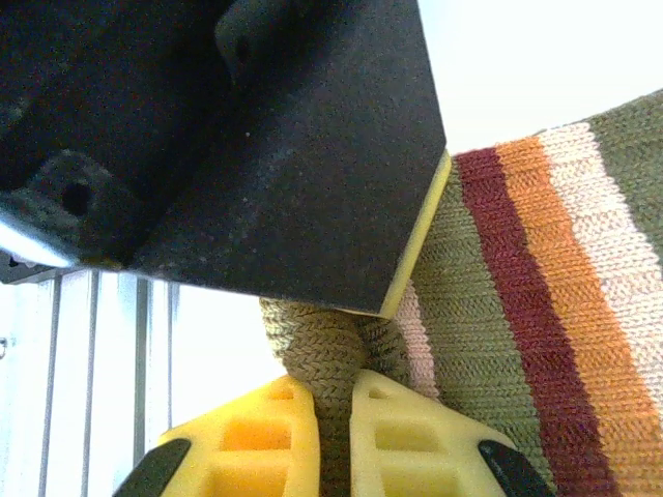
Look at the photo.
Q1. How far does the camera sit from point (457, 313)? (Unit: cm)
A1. I'd estimate 9.6 cm.

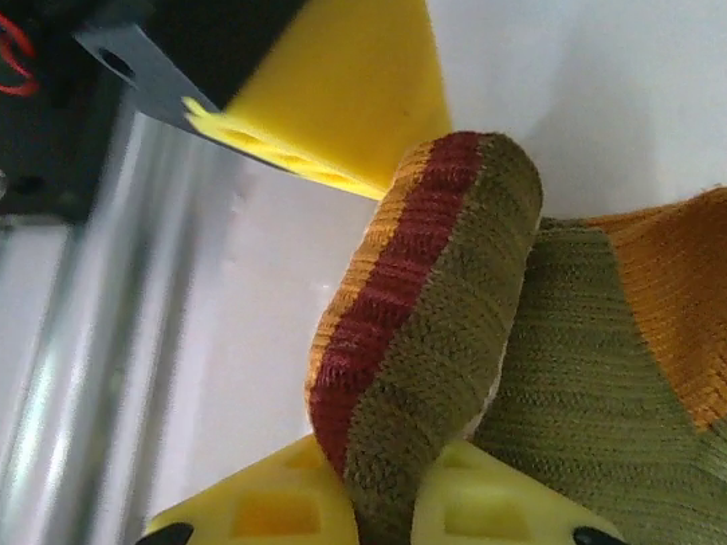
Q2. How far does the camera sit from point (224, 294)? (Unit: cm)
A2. I'd estimate 14.4 cm.

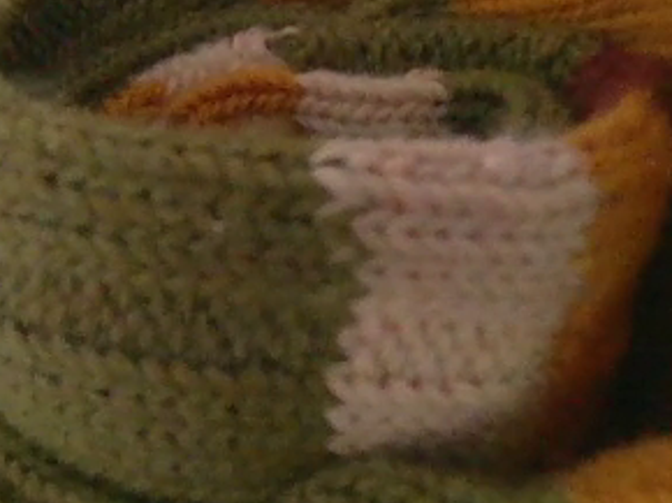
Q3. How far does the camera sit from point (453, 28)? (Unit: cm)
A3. I'd estimate 6.1 cm.

